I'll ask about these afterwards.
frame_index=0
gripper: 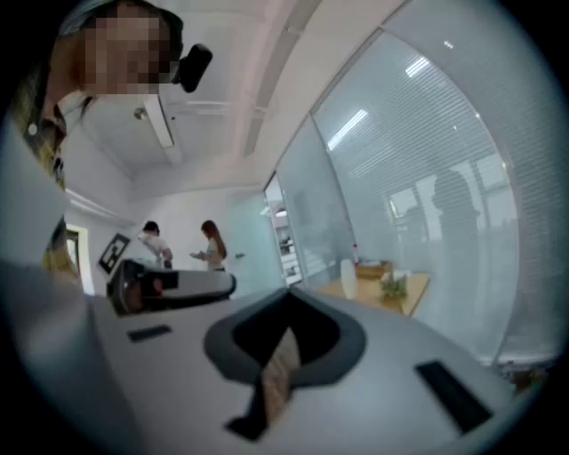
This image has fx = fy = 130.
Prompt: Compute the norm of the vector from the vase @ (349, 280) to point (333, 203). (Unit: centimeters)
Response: 79

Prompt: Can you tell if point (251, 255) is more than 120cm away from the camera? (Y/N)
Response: Y.

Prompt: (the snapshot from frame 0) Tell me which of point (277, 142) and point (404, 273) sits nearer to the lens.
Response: point (404, 273)

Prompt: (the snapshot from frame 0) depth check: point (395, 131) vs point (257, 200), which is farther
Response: point (257, 200)

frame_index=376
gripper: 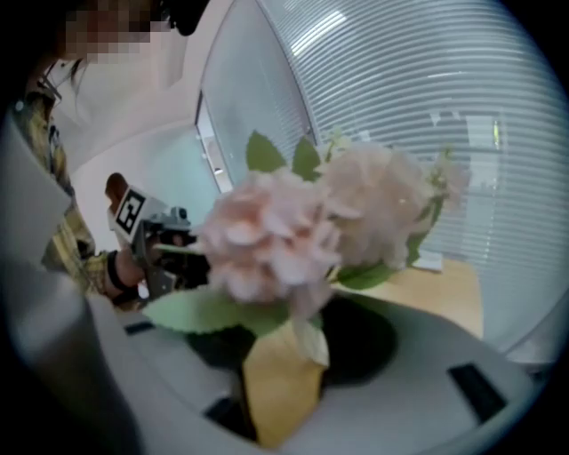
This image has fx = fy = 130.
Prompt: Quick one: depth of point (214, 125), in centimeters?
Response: 113

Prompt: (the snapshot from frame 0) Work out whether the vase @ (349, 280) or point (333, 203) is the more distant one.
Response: point (333, 203)

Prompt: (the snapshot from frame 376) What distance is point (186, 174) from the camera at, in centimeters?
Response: 177

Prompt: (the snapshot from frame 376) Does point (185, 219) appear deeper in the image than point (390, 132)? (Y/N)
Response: N.

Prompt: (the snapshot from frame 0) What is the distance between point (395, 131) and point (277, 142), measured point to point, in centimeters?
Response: 184

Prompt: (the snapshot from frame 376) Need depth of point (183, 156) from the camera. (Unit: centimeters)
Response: 170

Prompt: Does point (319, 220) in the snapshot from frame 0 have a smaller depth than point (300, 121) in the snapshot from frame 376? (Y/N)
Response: N.

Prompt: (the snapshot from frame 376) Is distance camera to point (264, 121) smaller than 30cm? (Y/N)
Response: N.

